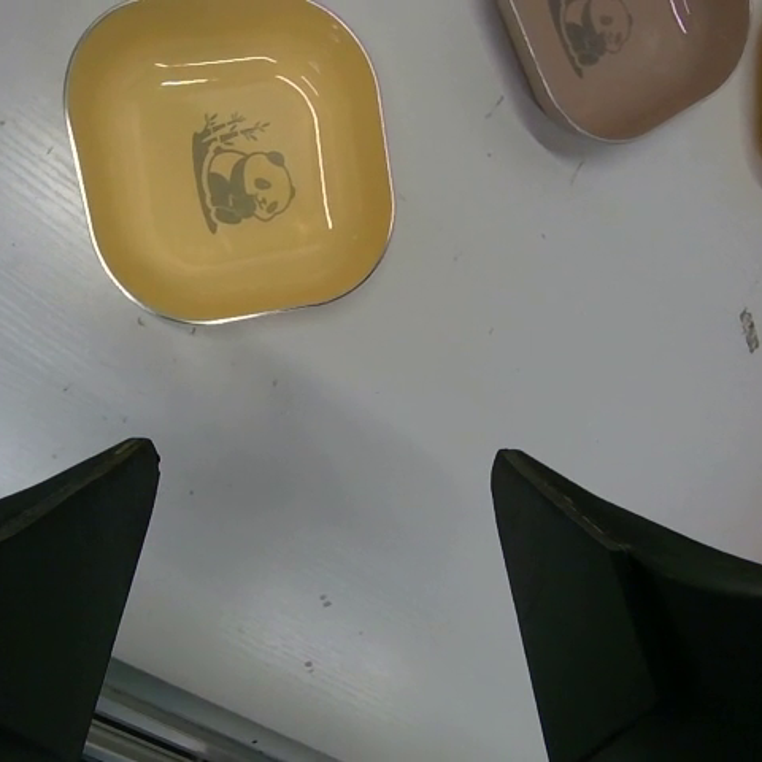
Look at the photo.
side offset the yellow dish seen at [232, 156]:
Left 5.3 cm.
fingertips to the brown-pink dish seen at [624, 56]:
34.8 cm.
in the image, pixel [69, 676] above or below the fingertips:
Below.
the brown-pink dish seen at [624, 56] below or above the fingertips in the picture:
Above.
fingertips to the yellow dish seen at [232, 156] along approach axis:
20.6 cm.
